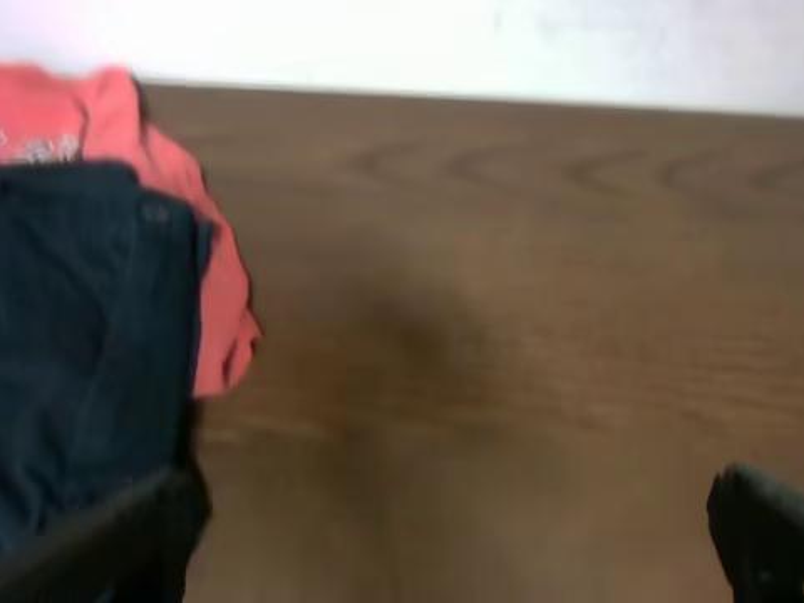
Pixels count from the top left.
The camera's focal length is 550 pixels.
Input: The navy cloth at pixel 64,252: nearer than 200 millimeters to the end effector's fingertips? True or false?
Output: false
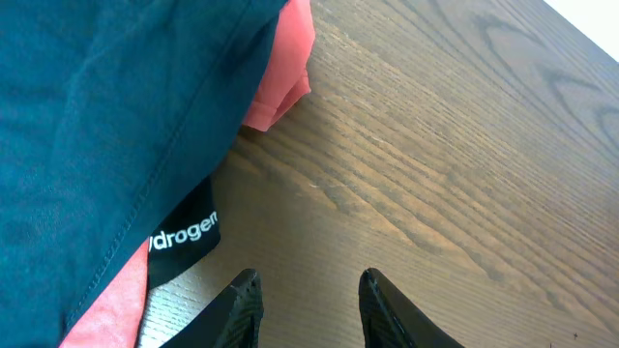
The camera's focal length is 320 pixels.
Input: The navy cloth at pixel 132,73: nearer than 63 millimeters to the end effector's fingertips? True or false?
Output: false
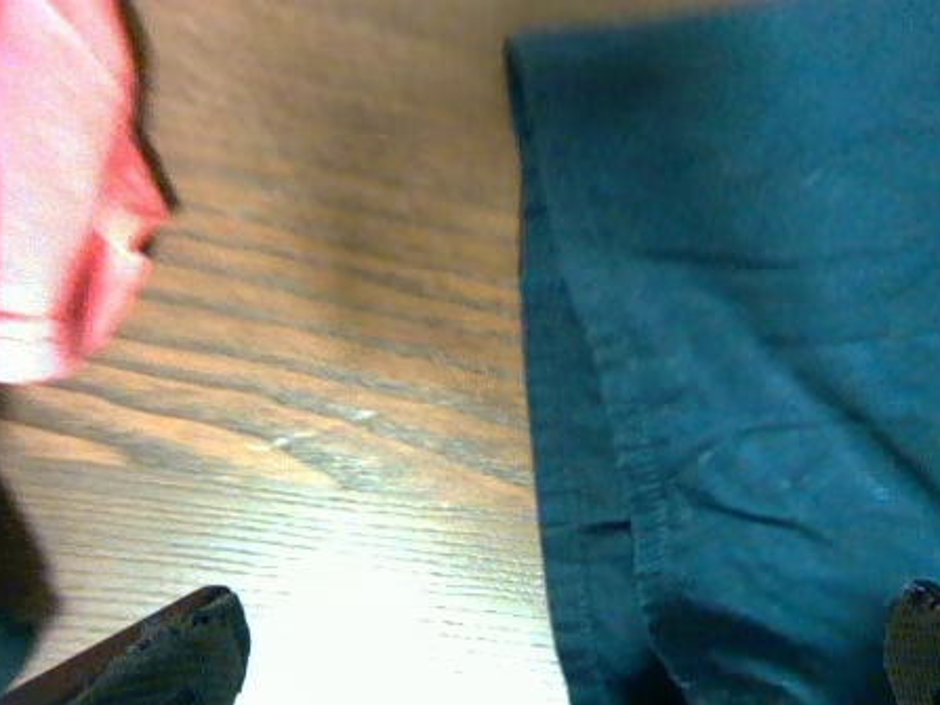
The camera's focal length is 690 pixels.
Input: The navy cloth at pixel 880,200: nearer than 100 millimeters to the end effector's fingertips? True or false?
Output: false
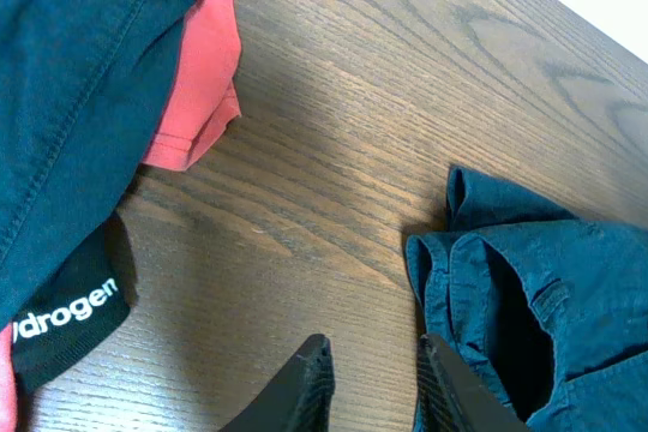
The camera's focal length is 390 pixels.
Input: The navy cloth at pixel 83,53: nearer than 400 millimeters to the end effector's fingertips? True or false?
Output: true
